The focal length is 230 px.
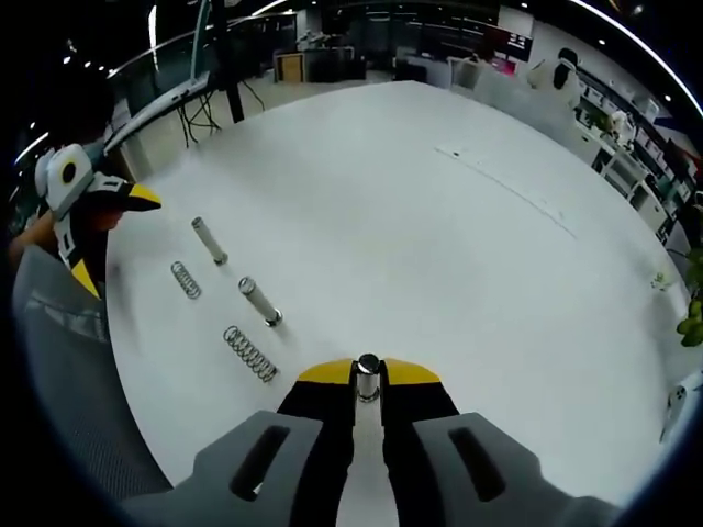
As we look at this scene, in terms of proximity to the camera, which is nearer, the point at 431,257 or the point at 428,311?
the point at 428,311

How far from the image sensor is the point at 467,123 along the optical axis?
473 mm

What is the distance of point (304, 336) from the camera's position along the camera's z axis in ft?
0.56

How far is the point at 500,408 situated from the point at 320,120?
0.56 metres

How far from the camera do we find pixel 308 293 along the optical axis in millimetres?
194

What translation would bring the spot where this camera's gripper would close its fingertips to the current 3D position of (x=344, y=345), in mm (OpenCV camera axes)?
(-16, 3, 43)

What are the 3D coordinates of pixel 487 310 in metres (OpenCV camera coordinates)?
(0.114, 0.045, 0.184)

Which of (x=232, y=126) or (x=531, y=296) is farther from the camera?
(x=232, y=126)

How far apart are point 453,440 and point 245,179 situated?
1.198 ft

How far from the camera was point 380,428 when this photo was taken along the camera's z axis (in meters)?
0.13

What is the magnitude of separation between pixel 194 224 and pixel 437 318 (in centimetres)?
22.5

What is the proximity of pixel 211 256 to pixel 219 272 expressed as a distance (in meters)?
0.03

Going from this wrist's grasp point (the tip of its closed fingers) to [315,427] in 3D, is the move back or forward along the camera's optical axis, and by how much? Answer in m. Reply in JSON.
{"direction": "back", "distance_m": 0.072}

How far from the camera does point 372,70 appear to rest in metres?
3.51

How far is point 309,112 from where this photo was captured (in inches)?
18.71

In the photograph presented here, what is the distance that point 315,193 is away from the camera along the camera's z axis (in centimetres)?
27.6

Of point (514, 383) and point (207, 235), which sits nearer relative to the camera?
point (514, 383)

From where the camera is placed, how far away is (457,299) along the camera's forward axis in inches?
7.54

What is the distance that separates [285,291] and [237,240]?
0.09 metres

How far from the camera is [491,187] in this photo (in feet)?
0.99

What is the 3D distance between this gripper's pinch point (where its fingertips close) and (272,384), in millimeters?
79

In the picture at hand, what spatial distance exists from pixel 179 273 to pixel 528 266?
0.39m

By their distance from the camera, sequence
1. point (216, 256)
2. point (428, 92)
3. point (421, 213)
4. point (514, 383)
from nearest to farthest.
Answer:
point (514, 383) < point (216, 256) < point (421, 213) < point (428, 92)

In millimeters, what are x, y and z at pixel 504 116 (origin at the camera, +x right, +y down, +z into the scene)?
(519, -516, 599)

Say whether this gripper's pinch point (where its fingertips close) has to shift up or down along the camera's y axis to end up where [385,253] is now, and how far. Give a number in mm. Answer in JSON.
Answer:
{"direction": "up", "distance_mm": 69}

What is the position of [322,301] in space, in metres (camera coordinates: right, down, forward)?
(-0.031, 0.034, 0.190)

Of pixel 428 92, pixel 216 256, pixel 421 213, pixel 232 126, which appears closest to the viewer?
pixel 216 256
